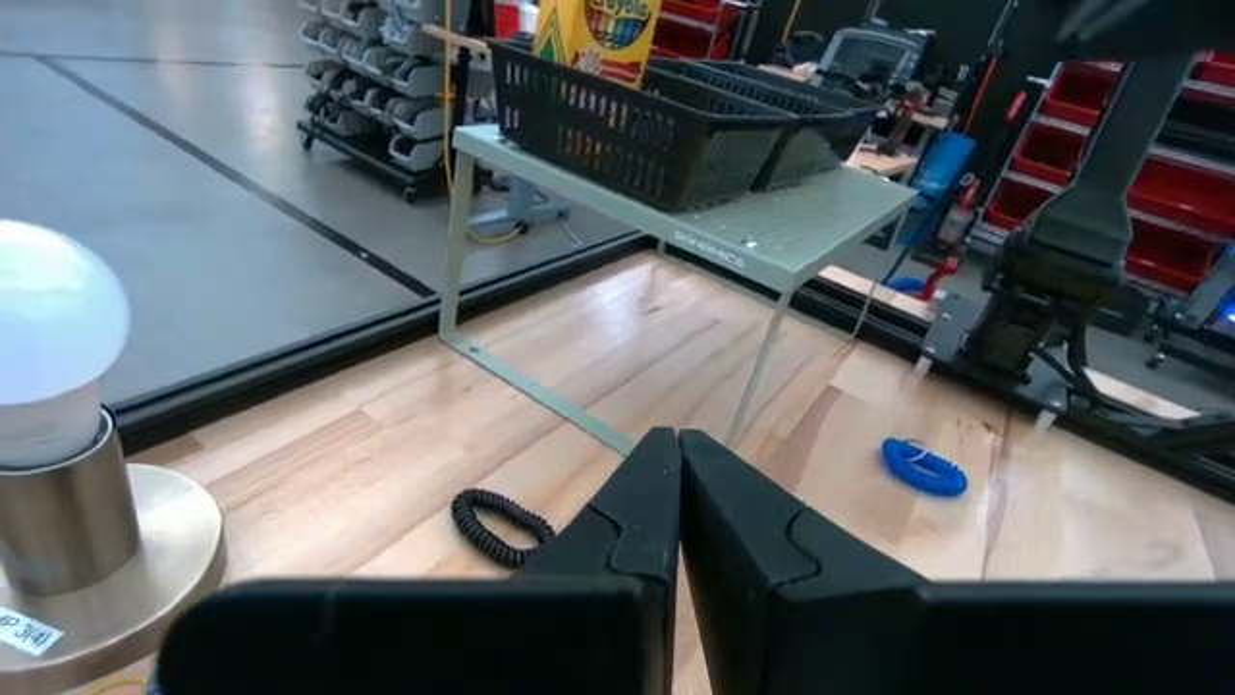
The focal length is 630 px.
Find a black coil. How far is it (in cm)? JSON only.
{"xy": [473, 500], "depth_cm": 32.4}
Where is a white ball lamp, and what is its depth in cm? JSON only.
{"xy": [112, 556], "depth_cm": 23.6}
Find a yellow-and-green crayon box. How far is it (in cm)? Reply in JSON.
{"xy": [593, 31], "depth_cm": 34.0}
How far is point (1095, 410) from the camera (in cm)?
53.8
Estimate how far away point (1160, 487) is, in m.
0.494
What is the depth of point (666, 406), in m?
0.447
